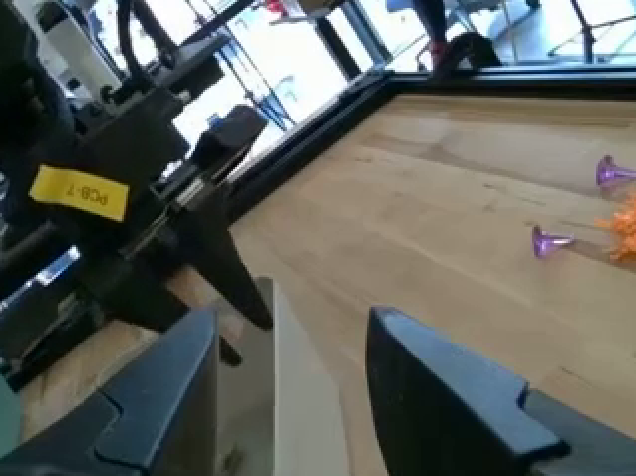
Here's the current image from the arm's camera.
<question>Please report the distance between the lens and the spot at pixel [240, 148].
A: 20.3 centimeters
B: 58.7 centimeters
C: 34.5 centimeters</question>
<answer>C</answer>
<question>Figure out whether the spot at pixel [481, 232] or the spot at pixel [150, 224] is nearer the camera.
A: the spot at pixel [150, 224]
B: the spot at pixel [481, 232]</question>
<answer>A</answer>
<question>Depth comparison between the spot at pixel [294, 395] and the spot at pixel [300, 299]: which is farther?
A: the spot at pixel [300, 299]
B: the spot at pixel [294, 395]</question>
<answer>A</answer>
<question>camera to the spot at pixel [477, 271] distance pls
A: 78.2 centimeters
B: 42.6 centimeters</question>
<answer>B</answer>
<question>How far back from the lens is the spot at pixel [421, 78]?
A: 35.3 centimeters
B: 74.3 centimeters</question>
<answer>B</answer>
